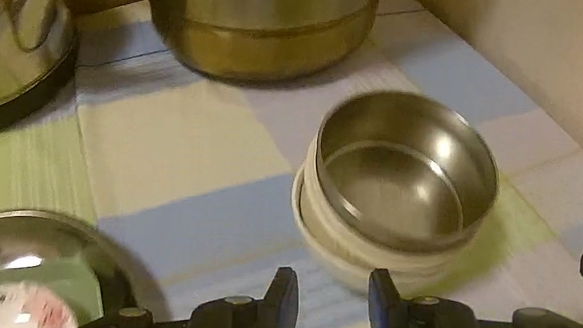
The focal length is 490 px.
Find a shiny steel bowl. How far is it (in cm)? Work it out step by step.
Position in the image: (404, 169)
Opposite edges: (321, 125), (485, 215)
Size in pixels = √((485 − 321)² + (215 − 125)²) = 187 px
Actual size ≈ 11.6 cm
Distance from the camera = focal length × actual size ÷ size in pixels = 490 × 11.6 ÷ 187 = 30.4 cm
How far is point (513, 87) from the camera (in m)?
0.54
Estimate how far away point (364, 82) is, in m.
0.52
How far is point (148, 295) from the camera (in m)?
0.32
